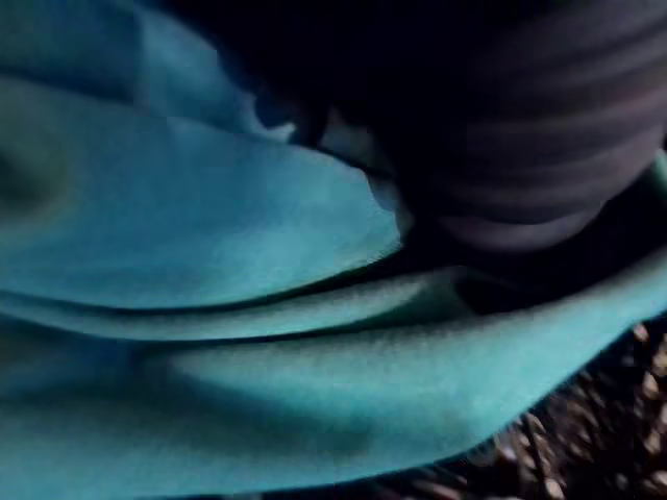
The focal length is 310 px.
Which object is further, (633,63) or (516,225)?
(516,225)

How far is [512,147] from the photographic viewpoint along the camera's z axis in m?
0.071

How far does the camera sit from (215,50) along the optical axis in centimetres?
7.5

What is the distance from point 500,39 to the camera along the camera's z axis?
0.169 ft

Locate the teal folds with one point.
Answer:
(262,311)

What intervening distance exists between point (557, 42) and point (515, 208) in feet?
0.123

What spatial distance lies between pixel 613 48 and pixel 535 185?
3.1 centimetres

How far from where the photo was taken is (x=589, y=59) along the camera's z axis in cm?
5.7

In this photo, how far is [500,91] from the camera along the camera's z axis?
0.062 m

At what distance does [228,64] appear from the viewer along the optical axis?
2.97 inches

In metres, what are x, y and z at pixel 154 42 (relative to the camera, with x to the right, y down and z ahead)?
(-0.044, -0.051, 0.074)

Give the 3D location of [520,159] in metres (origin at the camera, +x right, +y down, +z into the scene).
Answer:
(0.041, -0.023, 0.073)

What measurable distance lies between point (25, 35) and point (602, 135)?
133 mm

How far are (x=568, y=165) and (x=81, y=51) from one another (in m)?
0.118

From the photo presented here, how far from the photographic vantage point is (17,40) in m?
0.071

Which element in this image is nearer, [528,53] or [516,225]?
[528,53]

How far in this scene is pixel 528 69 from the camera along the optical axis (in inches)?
2.29
